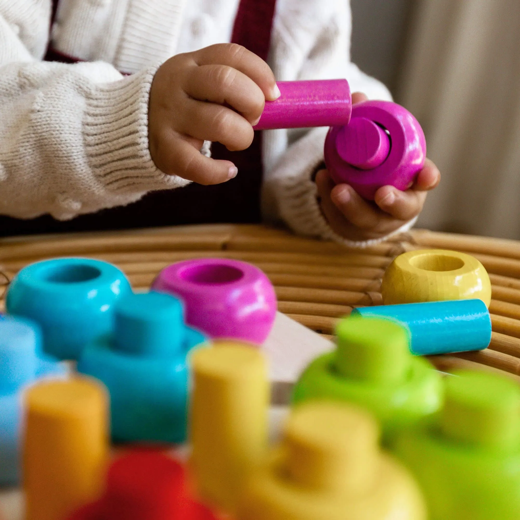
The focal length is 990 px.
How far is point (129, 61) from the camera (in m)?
0.555
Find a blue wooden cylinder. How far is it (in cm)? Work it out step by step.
Position in the image: (439, 324)
Edges: (353, 313), (490, 330)
Size in pixels = √((490 − 353)² + (330 − 313)²) = 138 px
True size ≈ 5.3 cm
Distance from the camera = focal length × true size ÷ size in pixels = 990 × 5.3 ÷ 138 = 38.0 cm
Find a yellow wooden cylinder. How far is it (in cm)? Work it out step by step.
Position in the image: (227, 419)
Edges: (221, 507), (232, 344)
Size in pixels = √((232 − 221)² + (507 − 344)²) = 163 px
True size ≈ 4.2 cm
Distance from the camera = focal length × true size ÷ size in pixels = 990 × 4.2 ÷ 163 = 25.5 cm
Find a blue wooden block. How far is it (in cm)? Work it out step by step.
Position in the image: (145, 368)
Edges: (145, 293), (145, 440)
Size in pixels = 440 − 293 = 147 px
True size ≈ 4.1 cm
Distance from the camera = focal length × true size ÷ size in pixels = 990 × 4.1 ÷ 147 = 27.6 cm
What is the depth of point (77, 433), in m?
0.238
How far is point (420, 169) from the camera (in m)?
0.465
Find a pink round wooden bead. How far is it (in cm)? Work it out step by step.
Position in the image: (222, 297)
Edges: (161, 271), (273, 318)
Size in pixels = √((273 − 161)² + (318 − 271)²) = 121 px
True size ≈ 4.1 cm
Distance from the camera = focal length × true size ÷ size in pixels = 990 × 4.1 ÷ 121 = 33.5 cm
